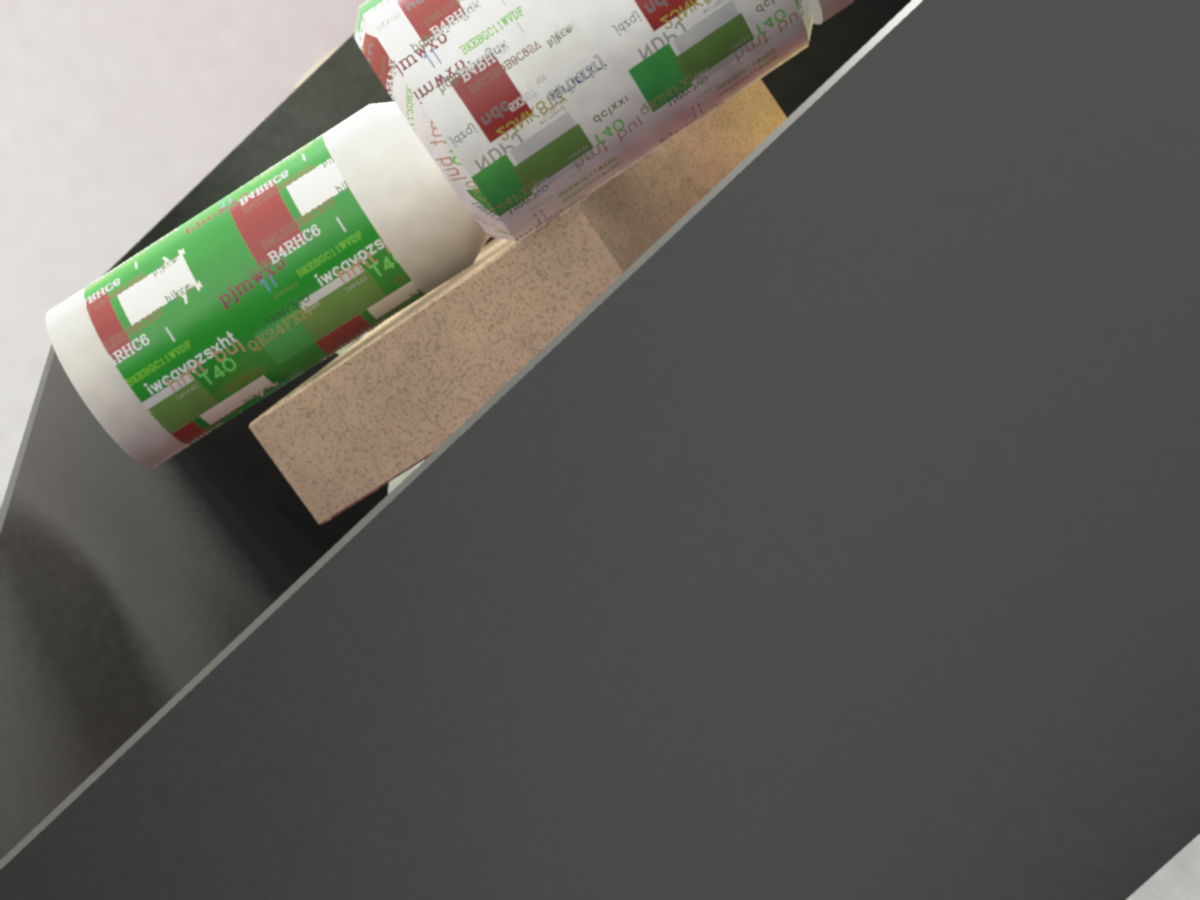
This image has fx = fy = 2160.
Query: If I'm looking through this camera, how far away is the bottle near (264, 285)?
Result: 692 mm
Query: Depth estimate for the box near (491, 319), please.
Result: 650 mm
Query: I'd like the distance from the camera to pixel (660, 227).
Result: 667 mm
Query: Pixel (785, 307) is how far from the camera?
Result: 397 mm
Query: Find the distance between pixel (477, 860) and the camera.
Result: 418 mm
